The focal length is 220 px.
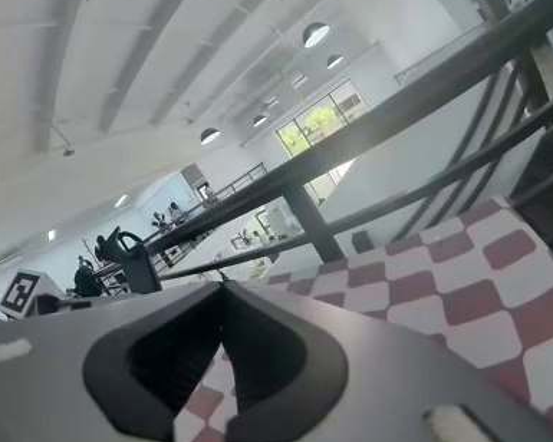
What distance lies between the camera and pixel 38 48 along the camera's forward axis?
1164mm

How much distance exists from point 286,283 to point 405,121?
55.3 cm

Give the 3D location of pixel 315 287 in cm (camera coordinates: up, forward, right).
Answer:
(-18.0, 60.2, 10.7)

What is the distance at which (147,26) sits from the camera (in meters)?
2.287

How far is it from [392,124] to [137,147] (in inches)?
230.44

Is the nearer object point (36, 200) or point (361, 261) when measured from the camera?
point (361, 261)

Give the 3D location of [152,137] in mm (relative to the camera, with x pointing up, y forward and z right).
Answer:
(2251, 4972, -3328)

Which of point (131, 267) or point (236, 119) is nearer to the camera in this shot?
point (131, 267)

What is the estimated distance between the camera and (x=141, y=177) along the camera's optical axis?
4.565 m

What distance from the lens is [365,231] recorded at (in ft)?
7.553

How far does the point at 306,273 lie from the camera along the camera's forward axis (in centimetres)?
68.4

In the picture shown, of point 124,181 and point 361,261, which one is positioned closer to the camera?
point 361,261

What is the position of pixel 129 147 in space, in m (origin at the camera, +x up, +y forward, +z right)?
(1.808, 4.461, -3.679)

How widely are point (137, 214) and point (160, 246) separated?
5865 millimetres

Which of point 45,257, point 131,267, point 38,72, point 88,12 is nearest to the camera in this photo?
point 131,267

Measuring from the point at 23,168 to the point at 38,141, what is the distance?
0.716 metres

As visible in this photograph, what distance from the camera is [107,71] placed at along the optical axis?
2556 millimetres

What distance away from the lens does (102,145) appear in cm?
393.6

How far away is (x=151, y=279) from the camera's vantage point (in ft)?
2.917

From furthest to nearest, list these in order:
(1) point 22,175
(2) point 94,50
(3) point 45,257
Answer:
(3) point 45,257 > (1) point 22,175 > (2) point 94,50

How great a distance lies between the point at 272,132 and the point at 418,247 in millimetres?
7241

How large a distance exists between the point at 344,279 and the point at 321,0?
6174 millimetres

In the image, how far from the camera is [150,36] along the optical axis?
96.66 inches
